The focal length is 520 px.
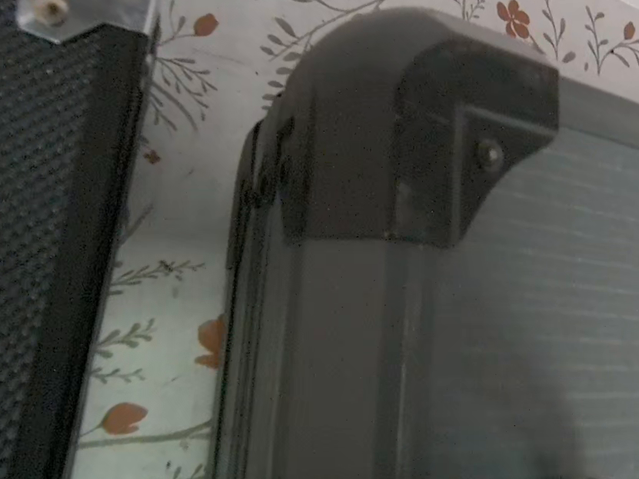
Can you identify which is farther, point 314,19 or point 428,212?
point 314,19

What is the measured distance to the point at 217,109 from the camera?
0.173 meters

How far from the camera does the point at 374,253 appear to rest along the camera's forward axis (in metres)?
0.076

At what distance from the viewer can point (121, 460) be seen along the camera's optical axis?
0.159m

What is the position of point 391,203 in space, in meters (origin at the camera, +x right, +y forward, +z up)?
(0.011, 0.075, 0.005)

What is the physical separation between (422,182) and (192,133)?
0.110 meters

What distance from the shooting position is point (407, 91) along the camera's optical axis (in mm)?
77

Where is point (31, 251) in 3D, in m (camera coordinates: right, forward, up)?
(-0.053, 0.112, -0.002)

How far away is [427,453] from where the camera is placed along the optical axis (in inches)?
2.91

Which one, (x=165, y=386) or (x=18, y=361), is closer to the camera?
(x=18, y=361)

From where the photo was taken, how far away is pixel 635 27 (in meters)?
0.241

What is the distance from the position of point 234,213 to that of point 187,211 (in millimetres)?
14

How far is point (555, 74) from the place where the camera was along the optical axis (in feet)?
0.290

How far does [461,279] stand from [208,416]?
0.362 ft

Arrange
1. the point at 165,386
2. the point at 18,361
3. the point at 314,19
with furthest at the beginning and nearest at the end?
the point at 314,19, the point at 165,386, the point at 18,361

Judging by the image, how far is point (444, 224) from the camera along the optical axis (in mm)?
77

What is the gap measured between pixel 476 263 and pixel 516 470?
3.2cm

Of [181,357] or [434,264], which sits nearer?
[434,264]

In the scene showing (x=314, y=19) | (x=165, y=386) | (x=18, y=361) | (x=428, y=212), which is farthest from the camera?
(x=314, y=19)

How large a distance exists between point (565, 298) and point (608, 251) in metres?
0.015

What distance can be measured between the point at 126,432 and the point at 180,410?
14mm

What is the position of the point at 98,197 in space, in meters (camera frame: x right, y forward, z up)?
(-0.043, 0.117, 0.008)

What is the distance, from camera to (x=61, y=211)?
0.114 m
